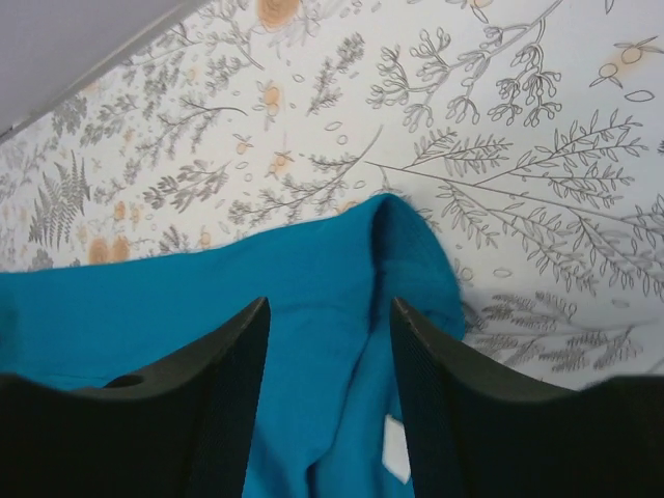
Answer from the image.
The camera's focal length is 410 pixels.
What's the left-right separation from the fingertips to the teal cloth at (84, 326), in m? 0.248 meters to the left.
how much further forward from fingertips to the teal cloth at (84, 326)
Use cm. 12.3 centimeters.
